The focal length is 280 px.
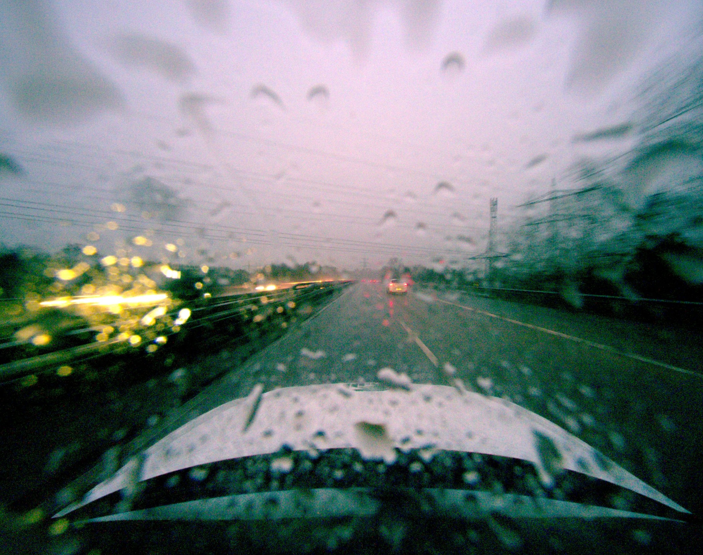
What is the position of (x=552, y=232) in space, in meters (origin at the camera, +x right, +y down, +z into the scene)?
(17.90, -3.90, 24.49)

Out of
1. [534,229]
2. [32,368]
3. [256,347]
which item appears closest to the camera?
[32,368]

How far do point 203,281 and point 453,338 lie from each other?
18.7 ft

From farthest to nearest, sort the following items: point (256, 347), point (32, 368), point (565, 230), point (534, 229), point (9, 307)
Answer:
point (534, 229) > point (565, 230) > point (9, 307) > point (256, 347) > point (32, 368)

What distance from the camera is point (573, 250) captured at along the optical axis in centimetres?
2190

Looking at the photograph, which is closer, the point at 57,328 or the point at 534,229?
the point at 57,328

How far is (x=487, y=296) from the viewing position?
831 inches

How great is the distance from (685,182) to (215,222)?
1881 cm

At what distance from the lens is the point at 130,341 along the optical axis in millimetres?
6222

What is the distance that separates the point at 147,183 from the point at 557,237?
2581 cm

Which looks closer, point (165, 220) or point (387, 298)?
point (165, 220)

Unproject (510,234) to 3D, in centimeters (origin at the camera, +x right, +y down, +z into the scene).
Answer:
(1491, -392, 2593)

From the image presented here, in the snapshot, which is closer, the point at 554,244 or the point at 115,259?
the point at 115,259

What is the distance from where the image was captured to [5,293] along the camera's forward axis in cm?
1679

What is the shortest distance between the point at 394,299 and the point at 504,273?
1099cm

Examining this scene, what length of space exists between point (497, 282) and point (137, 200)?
28150 millimetres

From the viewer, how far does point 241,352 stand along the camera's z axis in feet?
20.0

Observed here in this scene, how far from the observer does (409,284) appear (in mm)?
24998

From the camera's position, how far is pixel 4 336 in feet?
12.2

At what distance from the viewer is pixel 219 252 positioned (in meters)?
5.30

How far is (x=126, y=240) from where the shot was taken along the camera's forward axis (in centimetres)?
478

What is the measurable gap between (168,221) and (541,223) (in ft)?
94.3

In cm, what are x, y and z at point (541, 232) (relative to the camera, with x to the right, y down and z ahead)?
(1735, -401, 2510)
